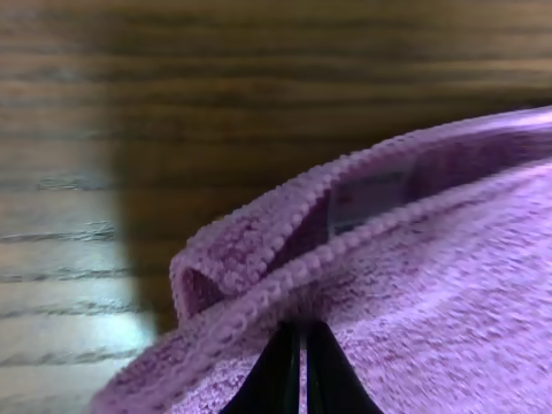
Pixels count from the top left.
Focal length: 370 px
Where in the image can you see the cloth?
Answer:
column 482, row 265
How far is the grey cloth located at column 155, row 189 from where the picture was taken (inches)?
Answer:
I can't see the grey cloth here.
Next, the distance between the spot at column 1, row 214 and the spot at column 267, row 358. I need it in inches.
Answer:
About 2.7 inches.
